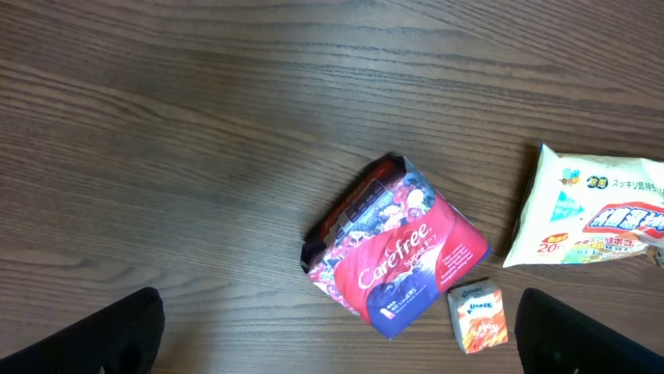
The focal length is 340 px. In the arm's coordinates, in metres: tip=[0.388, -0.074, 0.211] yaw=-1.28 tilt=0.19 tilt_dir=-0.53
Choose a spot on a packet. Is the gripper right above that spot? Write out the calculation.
Packet: pixel (591, 221)
Where the gripper would land: (297, 147)
Gap right in the picture ≈ 0.282 m
Gap up in the picture ≈ -0.070 m
Picture right, in the arm's axes = (cos(yaw), sin(yaw)) = (cos(-1.28), sin(-1.28)) = (0.287, -0.958)
Picture up, in the arm's axes = (-sin(yaw), cos(yaw)) = (0.958, 0.287)
Move = gap right · picture right + gap up · picture up = 0.282 · (0.287, -0.958) + (-0.070) · (0.958, 0.287) = (0.014, -0.290) m
Target = tip + move = (0.388, -0.074) + (0.014, -0.290) = (0.402, -0.364) m
Length of the move = √(0.014² + (-0.290)²) = 0.290 m
Lined up (within 0.02 m)? 0.290 ≥ 0.02, so no
